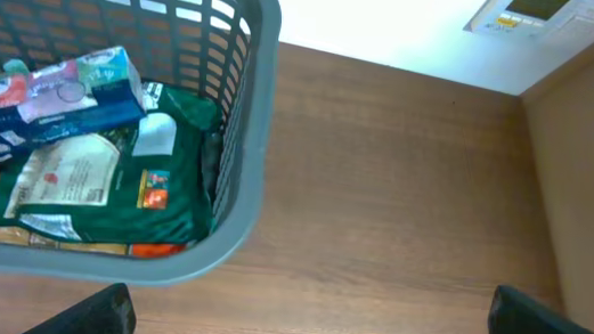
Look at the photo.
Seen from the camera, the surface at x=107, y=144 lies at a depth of 16.9 inches.
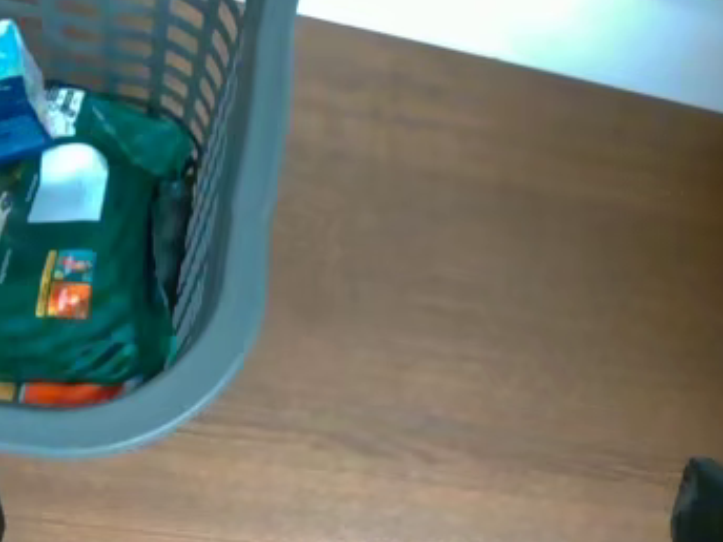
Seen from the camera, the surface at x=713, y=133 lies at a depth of 30.5 inches.
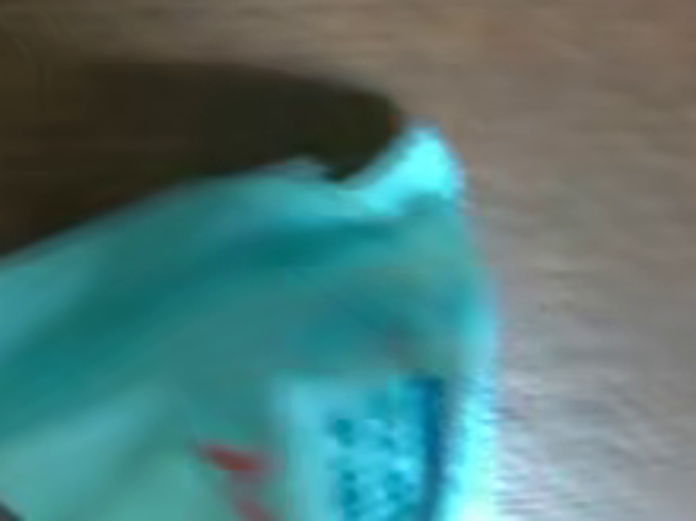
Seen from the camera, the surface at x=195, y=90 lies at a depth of 5.4 inches.
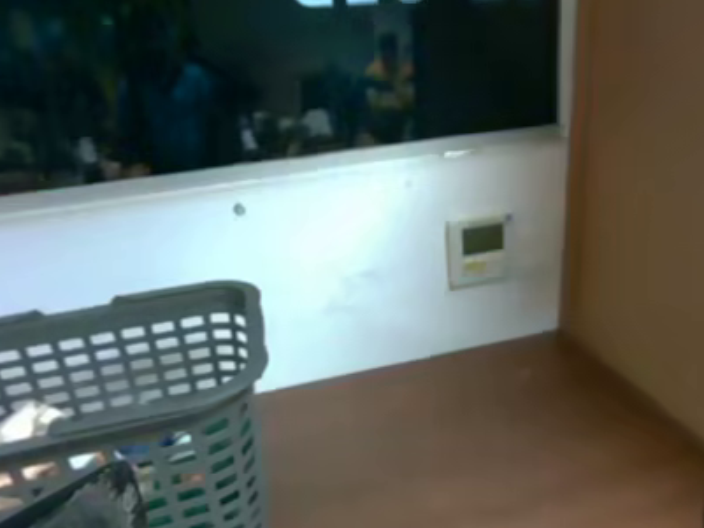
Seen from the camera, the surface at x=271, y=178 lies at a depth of 36.4 inches.
